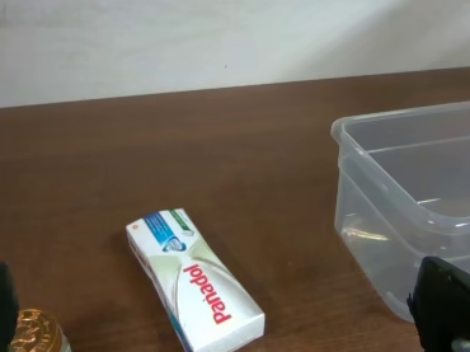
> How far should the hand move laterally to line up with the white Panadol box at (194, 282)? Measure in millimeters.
15 millimeters to the left, more or less.
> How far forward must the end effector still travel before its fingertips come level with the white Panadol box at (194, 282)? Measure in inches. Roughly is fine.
5 inches ahead.
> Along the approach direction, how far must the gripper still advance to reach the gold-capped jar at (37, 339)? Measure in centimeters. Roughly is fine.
About 7 centimeters along the axis.
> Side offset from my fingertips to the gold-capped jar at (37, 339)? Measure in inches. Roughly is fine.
It's 4 inches to the left.
